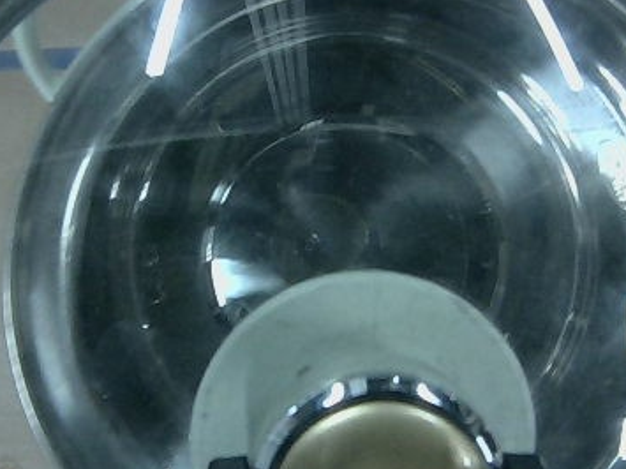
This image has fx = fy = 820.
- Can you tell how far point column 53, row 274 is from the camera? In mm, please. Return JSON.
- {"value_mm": 238}
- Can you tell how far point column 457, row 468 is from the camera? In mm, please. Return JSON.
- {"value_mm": 145}
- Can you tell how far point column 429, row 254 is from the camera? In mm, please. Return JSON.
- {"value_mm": 284}
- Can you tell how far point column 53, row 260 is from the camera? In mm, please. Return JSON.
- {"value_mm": 237}
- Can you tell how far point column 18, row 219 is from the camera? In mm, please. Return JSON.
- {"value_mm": 231}
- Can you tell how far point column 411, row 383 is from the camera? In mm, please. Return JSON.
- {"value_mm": 149}
